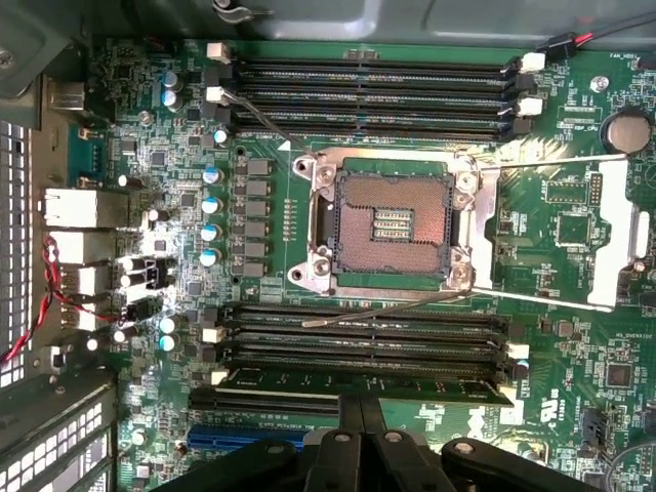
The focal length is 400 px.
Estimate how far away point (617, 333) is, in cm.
20.5
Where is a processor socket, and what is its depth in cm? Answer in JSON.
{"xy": [395, 219], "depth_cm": 20.7}
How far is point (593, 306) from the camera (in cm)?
15.6
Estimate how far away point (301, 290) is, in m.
0.211
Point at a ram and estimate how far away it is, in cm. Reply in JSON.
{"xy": [431, 387], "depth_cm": 19.2}
